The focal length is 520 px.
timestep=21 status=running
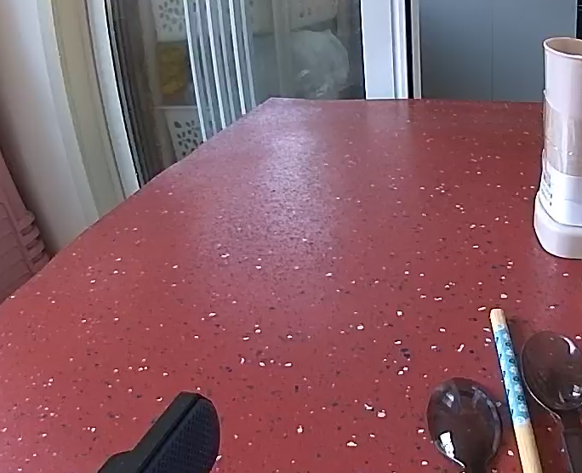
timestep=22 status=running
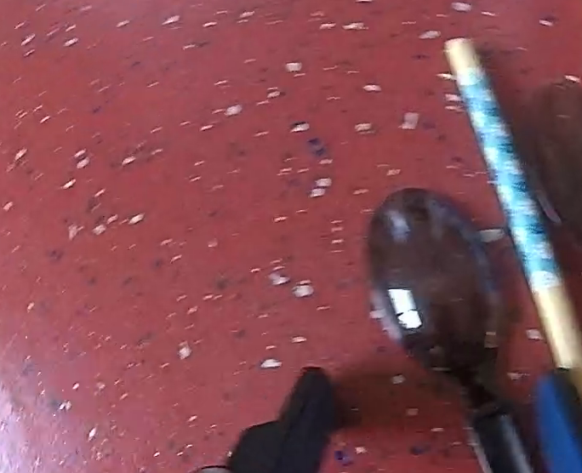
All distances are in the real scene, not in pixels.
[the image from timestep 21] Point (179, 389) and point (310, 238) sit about 15.9cm from each other.
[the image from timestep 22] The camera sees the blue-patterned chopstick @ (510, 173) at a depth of 12.8cm.
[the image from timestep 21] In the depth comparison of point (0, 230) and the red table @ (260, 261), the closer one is the red table @ (260, 261).
